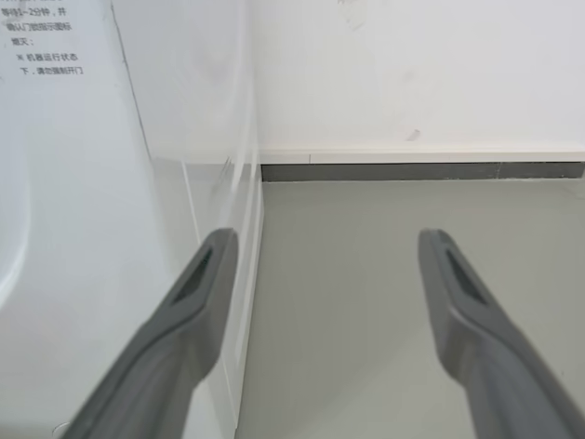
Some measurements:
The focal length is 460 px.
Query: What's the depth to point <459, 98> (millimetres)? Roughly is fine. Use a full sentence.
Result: The z-distance from the camera to point <459, 98> is 840 millimeters.
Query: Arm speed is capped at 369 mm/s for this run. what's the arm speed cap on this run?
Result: 369 mm/s
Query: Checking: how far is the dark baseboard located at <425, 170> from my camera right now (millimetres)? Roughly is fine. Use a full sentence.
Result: The dark baseboard located at <425, 170> has a depth from the camera of 950 millimeters.
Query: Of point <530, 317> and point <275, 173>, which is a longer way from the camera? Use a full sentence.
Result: In this photo, of point <530, 317> and point <275, 173>, the more distant one is point <275, 173>.
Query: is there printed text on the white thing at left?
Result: yes, top left corner
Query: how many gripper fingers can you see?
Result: There are two gripper fingers in view.
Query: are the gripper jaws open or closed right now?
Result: open
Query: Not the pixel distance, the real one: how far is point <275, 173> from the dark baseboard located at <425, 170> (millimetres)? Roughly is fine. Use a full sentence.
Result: The distance from point <275, 173> to the dark baseboard located at <425, 170> is 316 millimeters.
